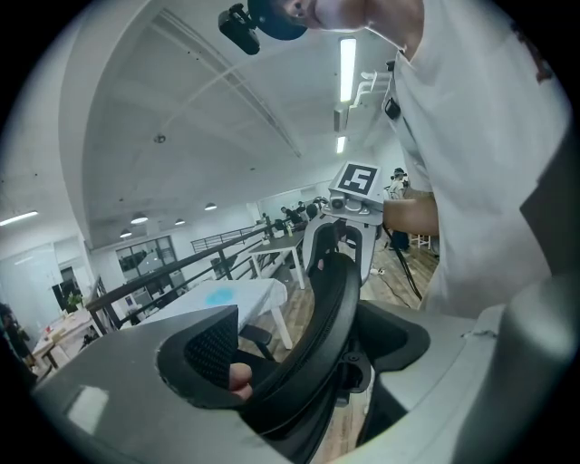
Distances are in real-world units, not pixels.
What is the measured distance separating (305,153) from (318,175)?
1055 millimetres

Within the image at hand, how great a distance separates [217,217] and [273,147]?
4198 millimetres

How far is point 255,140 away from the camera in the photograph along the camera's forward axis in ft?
11.732

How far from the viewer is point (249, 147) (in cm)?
387.9

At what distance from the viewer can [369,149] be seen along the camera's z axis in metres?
4.646

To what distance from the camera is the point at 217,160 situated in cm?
402.7

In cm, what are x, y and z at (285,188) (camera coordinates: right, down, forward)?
(-30.3, -196.1, 576.7)

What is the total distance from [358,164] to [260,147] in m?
4.875

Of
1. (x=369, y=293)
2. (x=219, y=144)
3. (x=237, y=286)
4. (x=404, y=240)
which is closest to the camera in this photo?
(x=237, y=286)

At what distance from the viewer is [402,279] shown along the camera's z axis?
66.24 inches

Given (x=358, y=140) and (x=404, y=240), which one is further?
(x=358, y=140)

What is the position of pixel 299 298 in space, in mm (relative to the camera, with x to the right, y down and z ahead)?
(116, 1015, 2002)

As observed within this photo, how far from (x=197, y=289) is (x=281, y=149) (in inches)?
195.93

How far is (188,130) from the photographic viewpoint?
7.462ft

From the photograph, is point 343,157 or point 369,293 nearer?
point 369,293

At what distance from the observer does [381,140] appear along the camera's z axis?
143.01 inches

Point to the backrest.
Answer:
(323, 317)

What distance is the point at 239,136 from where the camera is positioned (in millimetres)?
3182
